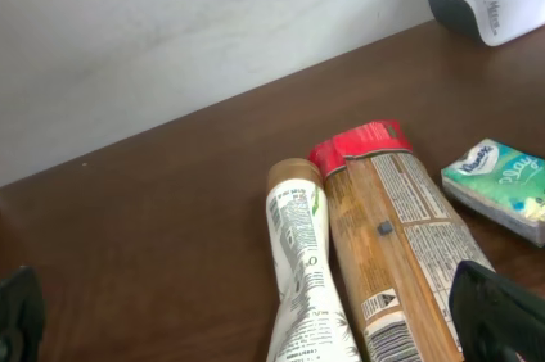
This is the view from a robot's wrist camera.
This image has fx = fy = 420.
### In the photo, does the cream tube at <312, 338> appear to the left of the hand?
No.

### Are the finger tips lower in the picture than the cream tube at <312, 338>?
No.

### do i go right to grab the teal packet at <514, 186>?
Yes.

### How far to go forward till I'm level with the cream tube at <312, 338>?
7.8 centimeters.

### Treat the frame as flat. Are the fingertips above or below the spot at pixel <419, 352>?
Above.

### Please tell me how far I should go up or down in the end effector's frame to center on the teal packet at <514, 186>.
Down: 6.8 centimeters.

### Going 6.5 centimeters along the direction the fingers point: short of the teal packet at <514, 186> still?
Yes.

